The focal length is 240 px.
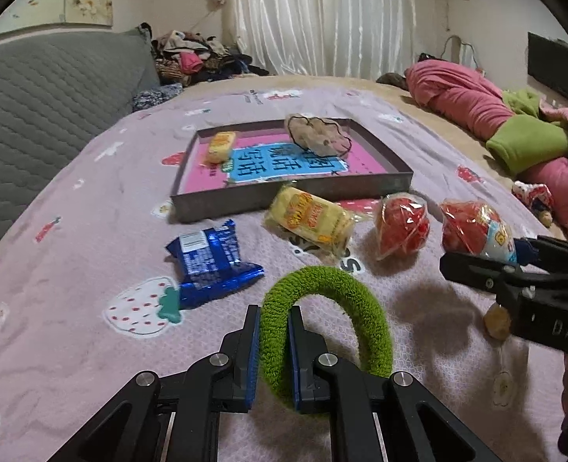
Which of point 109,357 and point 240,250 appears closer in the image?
point 109,357

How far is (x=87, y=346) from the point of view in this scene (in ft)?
0.432

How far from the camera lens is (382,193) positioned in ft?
0.954

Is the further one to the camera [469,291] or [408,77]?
[408,77]

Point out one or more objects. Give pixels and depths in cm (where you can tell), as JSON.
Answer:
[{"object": "shallow grey box lid", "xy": [260, 198], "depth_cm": 26.8}, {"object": "grey headboard", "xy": [45, 99]}, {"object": "blue snack packet", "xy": [213, 264], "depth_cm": 18.1}, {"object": "yellow snack pack", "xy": [221, 146], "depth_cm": 35.3}, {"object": "green fuzzy hair ring", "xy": [330, 315]}, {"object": "beige scrunchie", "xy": [318, 134], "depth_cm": 35.1}]

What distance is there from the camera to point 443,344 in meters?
0.132

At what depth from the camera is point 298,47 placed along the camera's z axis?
1.956 metres

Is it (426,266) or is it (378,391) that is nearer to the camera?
(378,391)

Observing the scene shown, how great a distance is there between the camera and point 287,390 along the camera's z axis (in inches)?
3.31

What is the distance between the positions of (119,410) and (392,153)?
1.283 feet

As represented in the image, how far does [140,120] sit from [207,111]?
0.243 meters

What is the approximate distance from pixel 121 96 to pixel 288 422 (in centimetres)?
130.6

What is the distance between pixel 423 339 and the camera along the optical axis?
138 mm

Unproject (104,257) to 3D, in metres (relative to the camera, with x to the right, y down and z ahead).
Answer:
(-0.195, 0.025, 0.210)

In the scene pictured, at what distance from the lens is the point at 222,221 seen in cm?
26.2

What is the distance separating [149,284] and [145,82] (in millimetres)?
1486

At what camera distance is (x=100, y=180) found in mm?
346

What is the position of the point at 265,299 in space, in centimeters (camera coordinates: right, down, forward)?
(-0.9, 3.4, 11.6)
